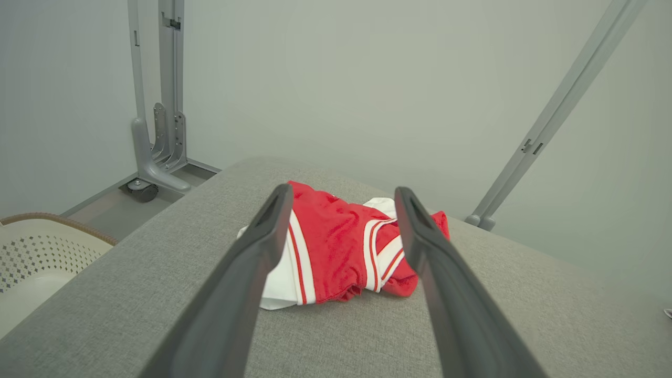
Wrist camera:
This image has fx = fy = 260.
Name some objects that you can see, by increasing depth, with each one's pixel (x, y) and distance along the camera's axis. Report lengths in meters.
- red and white garment: [335, 249]; 0.261 m
- gray metal partition stand: [583, 67]; 0.545 m
- gray metal partition stand: [155, 165]; 0.736 m

